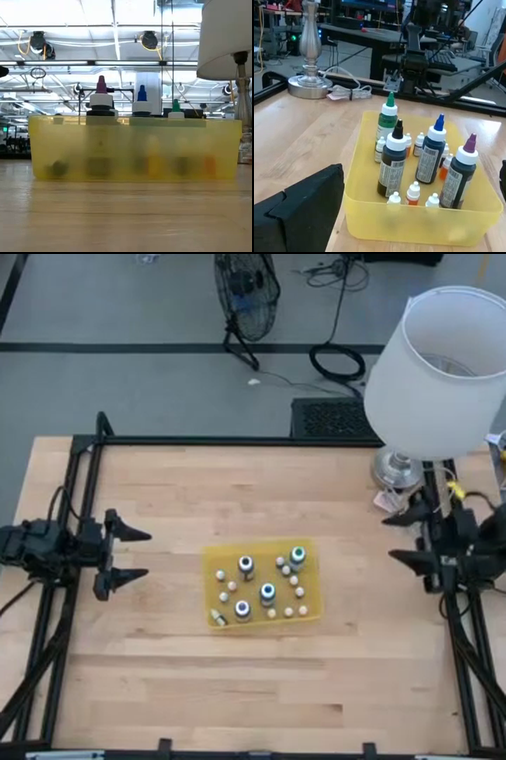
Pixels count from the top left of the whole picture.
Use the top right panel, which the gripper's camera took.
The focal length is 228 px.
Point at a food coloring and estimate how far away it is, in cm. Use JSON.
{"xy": [426, 157], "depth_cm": 35.7}
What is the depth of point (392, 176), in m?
0.32
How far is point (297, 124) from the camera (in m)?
0.49
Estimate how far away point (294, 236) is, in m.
0.07
